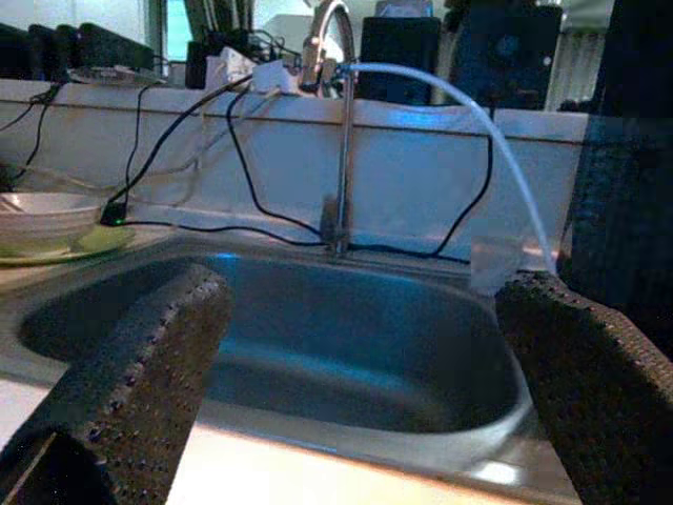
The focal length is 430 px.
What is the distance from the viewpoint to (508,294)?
0.098 m

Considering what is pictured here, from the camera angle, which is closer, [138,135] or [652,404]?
[652,404]

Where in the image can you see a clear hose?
(488, 125)

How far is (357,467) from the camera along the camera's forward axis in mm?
229

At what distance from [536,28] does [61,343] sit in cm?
72.8

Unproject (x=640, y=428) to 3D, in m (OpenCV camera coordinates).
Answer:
(0.046, 0.027, 0.062)

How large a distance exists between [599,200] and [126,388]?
0.479 meters

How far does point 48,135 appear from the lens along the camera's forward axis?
0.778 metres

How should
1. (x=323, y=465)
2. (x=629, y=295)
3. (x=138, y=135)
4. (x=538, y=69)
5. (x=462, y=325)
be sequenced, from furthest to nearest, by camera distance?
1. (x=138, y=135)
2. (x=538, y=69)
3. (x=462, y=325)
4. (x=629, y=295)
5. (x=323, y=465)

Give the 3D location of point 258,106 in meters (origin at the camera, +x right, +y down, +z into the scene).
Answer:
(-0.116, -0.213, 0.645)

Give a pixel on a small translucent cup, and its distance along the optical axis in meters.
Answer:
(491, 264), 0.531 meters

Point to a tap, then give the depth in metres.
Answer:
(346,132), 0.604 metres

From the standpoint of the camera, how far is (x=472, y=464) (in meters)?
0.238

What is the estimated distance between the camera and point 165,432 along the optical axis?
0.069 m

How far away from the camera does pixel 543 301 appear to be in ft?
0.280

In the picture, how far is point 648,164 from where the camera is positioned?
0.344m

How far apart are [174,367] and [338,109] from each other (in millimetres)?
598

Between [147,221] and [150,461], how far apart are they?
74.0cm

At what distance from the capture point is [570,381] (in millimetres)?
77

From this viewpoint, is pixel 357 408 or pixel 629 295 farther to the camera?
pixel 357 408
